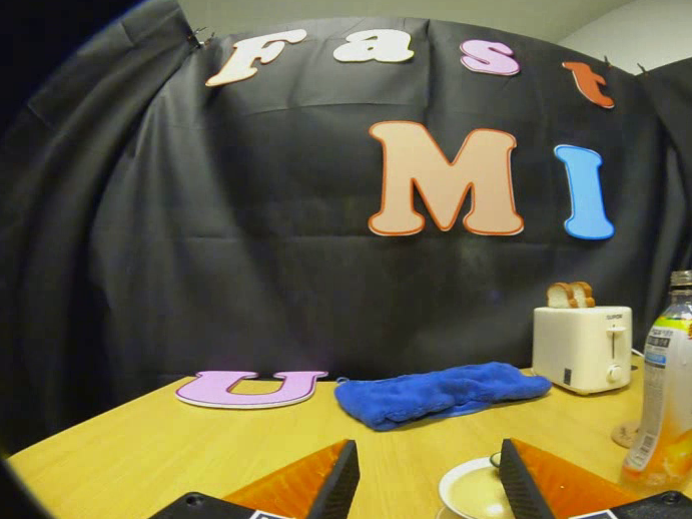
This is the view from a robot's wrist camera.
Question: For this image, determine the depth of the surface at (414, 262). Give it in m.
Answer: Approximately 0.827 metres

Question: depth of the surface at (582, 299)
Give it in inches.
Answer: Approximately 19.9 inches

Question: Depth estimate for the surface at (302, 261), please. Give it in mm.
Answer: Approximately 847 millimetres

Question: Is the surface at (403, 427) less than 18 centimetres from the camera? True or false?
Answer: False

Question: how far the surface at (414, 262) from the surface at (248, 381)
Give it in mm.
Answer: Approximately 549 millimetres

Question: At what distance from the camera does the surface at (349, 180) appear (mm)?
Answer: Approximately 878 millimetres

